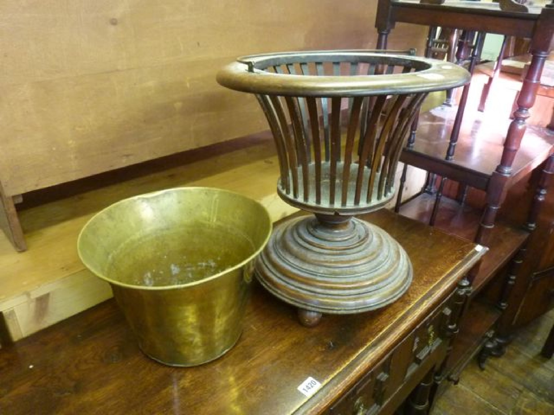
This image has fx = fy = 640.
What is the depth value of the vertical wooden slat at column 350, row 145?
=> Approx. 109 cm.
What's nearer the camera in this picture, the brass bucket or the urn's flared rim at column 341, row 83?
=> The urn's flared rim.
Under 50 cm from the camera, the ribbed circular base?
=> No.
Figure out whether the spot at column 345, row 230 or the spot at column 201, row 166 is nearer the camera.
=> The spot at column 345, row 230.
